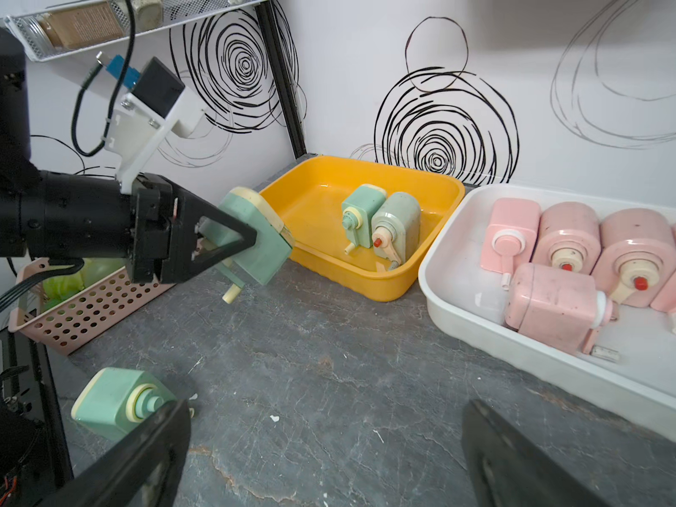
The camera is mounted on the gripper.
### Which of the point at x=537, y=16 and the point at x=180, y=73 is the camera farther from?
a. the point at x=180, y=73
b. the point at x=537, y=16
a. the point at x=180, y=73

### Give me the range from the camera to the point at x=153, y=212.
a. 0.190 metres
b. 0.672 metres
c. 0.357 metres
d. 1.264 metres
a. 0.190 metres

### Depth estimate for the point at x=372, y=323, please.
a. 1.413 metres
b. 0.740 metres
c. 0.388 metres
c. 0.388 metres

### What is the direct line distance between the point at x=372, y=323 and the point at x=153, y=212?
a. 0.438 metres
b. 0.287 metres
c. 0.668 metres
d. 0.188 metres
b. 0.287 metres

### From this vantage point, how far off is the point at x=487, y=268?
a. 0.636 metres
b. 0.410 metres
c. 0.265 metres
b. 0.410 metres

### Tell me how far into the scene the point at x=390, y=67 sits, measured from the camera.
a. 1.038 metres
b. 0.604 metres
b. 0.604 metres

